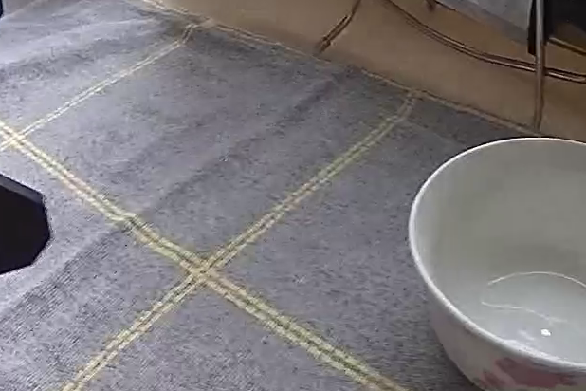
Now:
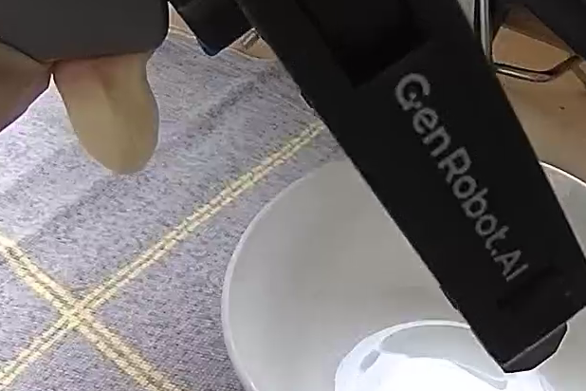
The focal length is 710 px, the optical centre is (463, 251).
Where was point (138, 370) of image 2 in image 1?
[267, 315]
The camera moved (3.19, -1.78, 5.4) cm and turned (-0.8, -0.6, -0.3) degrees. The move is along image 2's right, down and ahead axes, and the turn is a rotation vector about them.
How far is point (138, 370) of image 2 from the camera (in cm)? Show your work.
In image 1: (267, 315)
Lens distortion: too large to triangulate
Depth ≈ 20.6 cm
